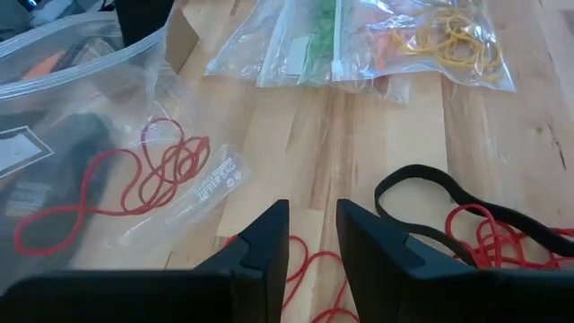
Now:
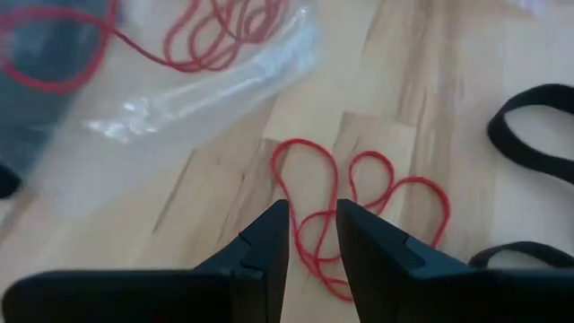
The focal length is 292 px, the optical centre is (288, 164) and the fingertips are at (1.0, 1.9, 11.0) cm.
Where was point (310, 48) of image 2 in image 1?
[235, 169]
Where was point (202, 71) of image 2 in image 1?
[151, 209]
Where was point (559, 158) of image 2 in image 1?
[415, 223]
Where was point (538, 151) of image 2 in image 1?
[401, 219]
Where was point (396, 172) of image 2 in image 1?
[310, 249]
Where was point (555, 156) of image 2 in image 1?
[413, 222]
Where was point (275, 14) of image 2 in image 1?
[198, 159]
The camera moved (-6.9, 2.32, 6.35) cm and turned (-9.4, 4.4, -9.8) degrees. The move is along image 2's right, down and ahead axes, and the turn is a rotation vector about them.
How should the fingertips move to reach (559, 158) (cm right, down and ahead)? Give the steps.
Match in image 1: (415, 223)
Lens distortion: small
With the camera's turn undone = (415, 223) rotated by (9.4, -4.4, 9.8) degrees = (379, 191)
Parallax in x = 379 - 559 = -180 px
Pixels from centre = 379 - 288 = 91 px
Depth = (focal length * move right - pixels from centre * move ahead) / parallax = (292 * (-6.9) - 91 * 6.35) / (-180) = (-2014.8 - 577.85) / (-180) = -2592.65 / (-180) = 14.4 cm
Right of the camera = (x - centre x) * depth / focal length = (559 - 288) * 14.4 / 292 = 13.4 cm
Down from the camera = (y - centre y) * depth / focal length = (158 - 164) * 14.4 / 292 = -0.3 cm
From the fingertips = (right, down, depth) - fingertips = (13.4, -0.3, 14.4) - (1.0, 1.9, 11.0) = (12.4, -2.2, 3.4) cm
Between the fingers? no
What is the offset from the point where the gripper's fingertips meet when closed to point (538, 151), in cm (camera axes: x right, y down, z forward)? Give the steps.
Match in image 1: (401, 219)
Lens distortion: small
With the camera's turn undone = (401, 219) rotated by (9.4, -4.4, 9.8) degrees = (367, 186)
Parallax in x = 367 - 538 = -171 px
Pixels from centre = 367 - 288 = 79 px
Depth = (focal length * move right - pixels from centre * move ahead) / parallax = (292 * (-6.9) - 79 * 6.35) / (-171) = (-2014.8 - 501.65) / (-171) = -2516.45 / (-171) = 14.7 cm
Right of the camera ≈ 12.8 cm
Down from the camera ≈ -0.7 cm
From the fingertips = (right, down, depth) - fingertips = (12.8, -0.7, 14.7) - (1.0, 1.9, 11.0) = (11.8, -2.6, 3.7) cm
Between the fingers? no
